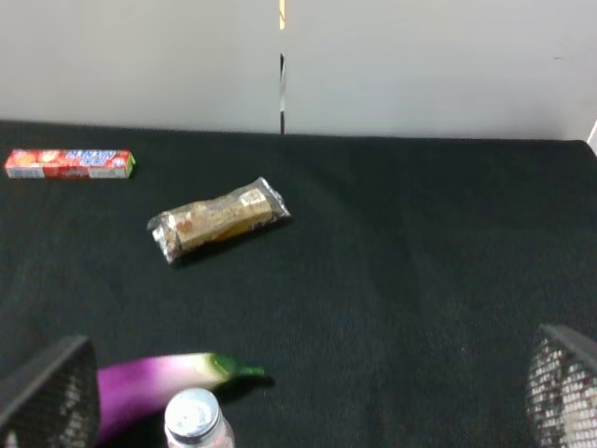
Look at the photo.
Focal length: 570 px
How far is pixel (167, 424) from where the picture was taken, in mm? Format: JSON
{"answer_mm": 327}

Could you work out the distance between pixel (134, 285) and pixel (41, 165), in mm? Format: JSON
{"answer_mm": 199}

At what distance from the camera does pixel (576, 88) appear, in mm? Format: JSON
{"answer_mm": 664}

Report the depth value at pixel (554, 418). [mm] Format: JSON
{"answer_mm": 117}

